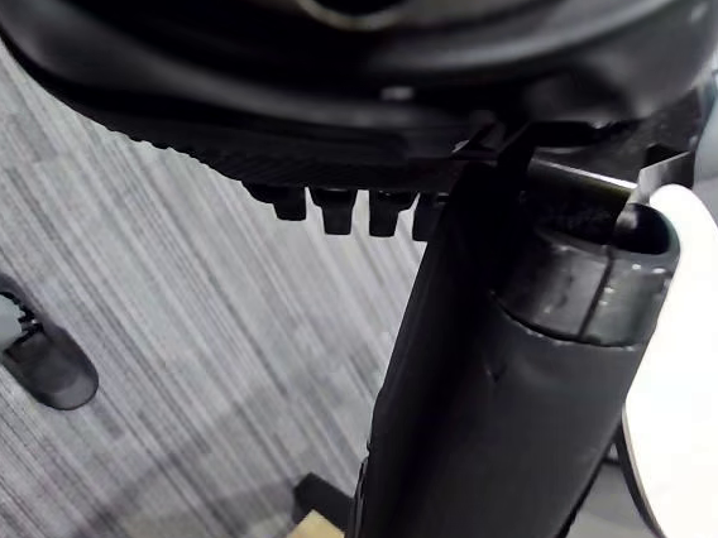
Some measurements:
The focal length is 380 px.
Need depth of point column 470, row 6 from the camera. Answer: 39 millimeters
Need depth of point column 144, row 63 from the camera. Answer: 48 millimeters
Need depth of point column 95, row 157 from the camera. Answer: 606 millimeters
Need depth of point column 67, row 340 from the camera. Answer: 551 millimeters
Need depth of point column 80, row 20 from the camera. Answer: 45 millimeters
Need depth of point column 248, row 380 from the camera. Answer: 663 millimeters
